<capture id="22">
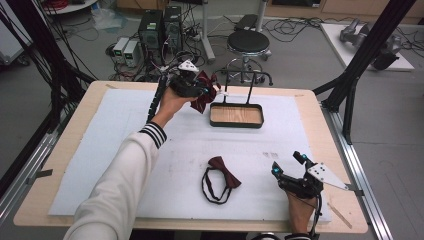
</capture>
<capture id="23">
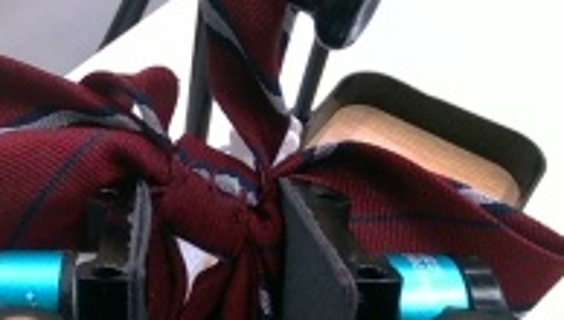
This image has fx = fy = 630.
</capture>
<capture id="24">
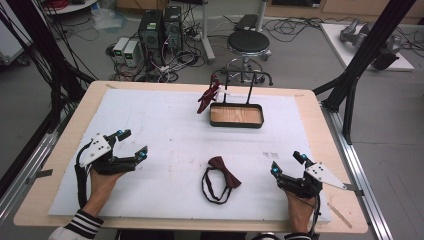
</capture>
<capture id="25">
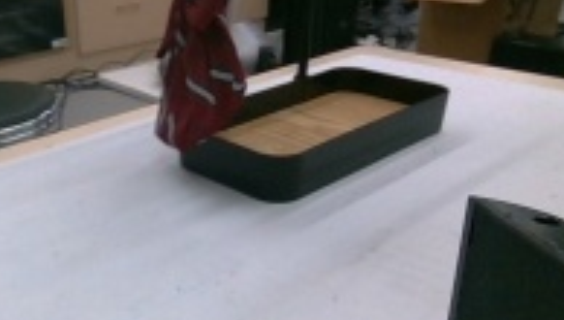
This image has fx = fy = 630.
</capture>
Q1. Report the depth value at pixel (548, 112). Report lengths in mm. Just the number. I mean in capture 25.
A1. 554

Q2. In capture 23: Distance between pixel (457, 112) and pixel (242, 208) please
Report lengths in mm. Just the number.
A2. 243

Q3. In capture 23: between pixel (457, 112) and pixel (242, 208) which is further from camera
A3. pixel (457, 112)

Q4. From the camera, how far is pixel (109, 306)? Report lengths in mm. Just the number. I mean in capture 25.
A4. 272

